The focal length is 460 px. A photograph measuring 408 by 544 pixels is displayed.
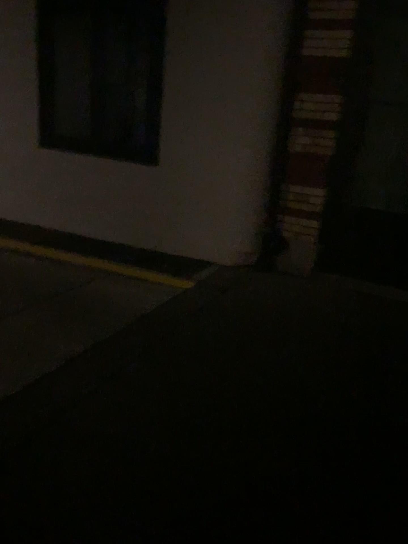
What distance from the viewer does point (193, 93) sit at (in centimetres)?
413

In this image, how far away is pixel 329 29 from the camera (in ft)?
12.0

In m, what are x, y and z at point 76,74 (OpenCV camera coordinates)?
(-1.29, -1.95, 4.62)

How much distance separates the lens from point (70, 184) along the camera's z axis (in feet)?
16.2

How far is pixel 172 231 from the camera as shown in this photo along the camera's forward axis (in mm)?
4605

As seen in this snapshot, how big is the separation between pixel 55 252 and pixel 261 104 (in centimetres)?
239

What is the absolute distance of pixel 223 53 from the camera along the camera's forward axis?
12.8 ft

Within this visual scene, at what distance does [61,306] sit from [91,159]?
81.5 inches

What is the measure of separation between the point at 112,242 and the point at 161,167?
0.99 m

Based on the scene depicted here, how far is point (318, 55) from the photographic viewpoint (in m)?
3.72

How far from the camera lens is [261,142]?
13.0 feet

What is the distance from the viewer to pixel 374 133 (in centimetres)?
394

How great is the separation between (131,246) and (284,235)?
1608mm

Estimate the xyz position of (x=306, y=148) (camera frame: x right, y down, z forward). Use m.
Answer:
(0.90, -1.02, 3.97)

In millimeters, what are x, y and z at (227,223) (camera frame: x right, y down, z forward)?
(229, -406, 4309)

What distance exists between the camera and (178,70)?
4.14m
